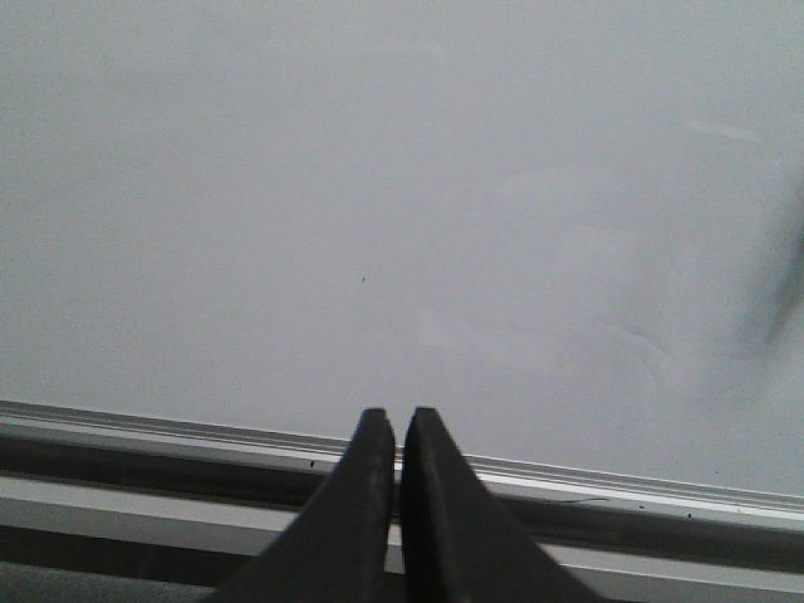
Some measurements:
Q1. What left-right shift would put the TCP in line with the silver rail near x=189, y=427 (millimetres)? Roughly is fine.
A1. left 101 millimeters

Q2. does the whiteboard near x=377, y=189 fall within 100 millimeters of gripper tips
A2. no

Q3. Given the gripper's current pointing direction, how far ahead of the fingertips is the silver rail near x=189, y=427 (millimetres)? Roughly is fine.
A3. approximately 162 millimeters

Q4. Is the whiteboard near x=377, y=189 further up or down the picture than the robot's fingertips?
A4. up

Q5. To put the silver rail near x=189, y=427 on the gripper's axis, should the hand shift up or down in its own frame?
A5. down

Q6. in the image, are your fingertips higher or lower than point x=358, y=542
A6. higher

